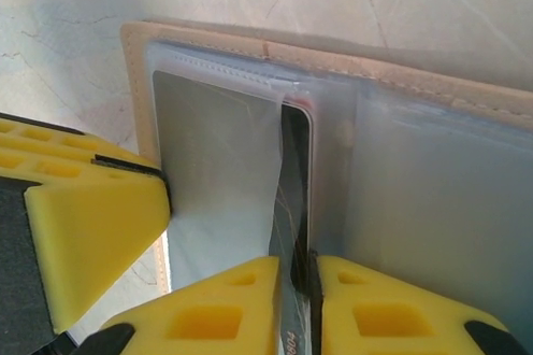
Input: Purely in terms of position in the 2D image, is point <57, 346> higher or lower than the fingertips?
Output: lower
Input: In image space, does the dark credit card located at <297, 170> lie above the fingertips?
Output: yes
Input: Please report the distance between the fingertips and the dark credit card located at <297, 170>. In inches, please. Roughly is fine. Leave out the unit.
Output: 1
